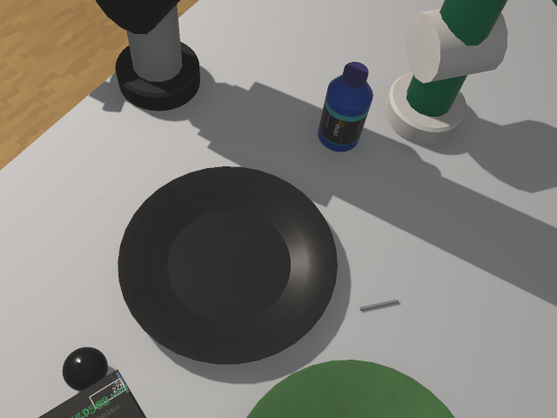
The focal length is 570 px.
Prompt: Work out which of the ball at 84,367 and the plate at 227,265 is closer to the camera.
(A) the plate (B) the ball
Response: B

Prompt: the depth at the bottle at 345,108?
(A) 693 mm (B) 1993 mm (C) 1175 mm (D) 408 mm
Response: A

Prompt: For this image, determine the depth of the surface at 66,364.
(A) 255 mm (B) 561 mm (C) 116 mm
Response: B

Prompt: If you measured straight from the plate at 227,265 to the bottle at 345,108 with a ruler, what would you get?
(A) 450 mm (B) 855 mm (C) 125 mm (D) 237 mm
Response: D

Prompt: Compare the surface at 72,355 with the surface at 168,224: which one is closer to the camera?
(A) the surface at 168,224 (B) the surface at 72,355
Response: B

